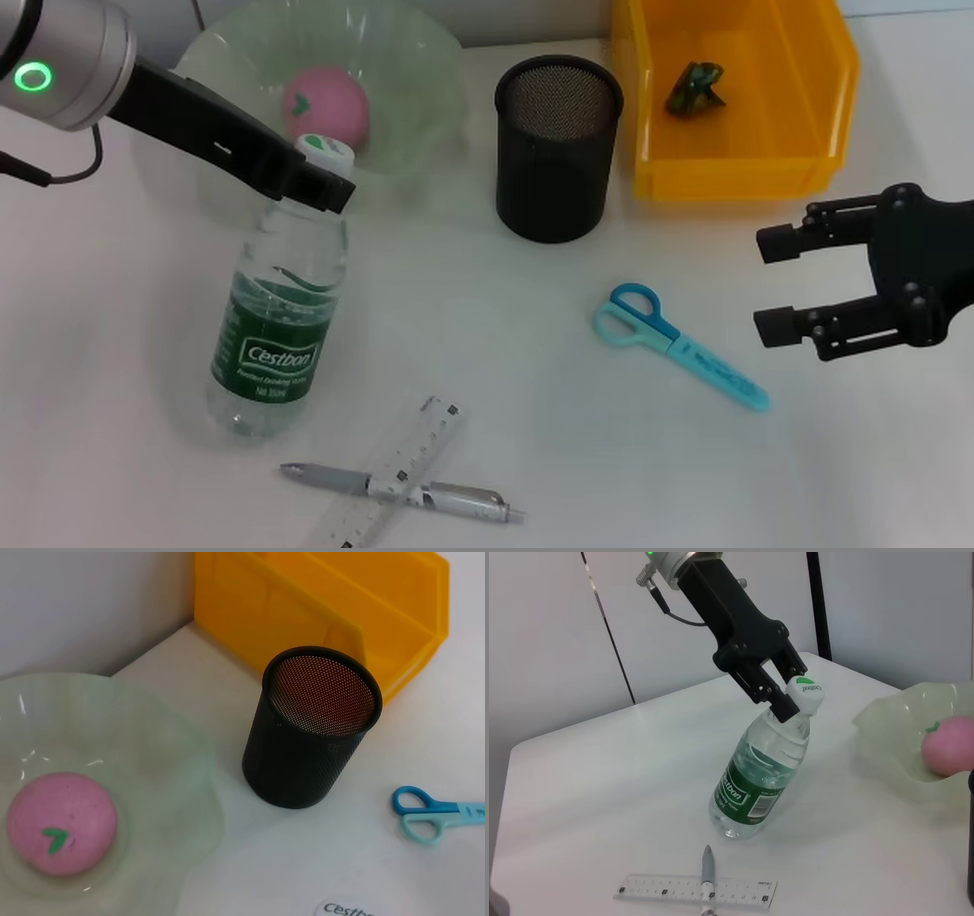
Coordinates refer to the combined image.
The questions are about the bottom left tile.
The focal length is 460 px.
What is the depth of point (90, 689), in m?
0.35
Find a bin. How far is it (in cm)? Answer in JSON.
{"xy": [303, 605], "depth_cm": 35.3}
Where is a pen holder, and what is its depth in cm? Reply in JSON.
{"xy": [311, 738], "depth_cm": 29.3}
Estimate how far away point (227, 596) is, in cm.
41.5
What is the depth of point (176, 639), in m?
0.46
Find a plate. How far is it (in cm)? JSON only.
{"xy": [160, 749], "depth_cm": 35.2}
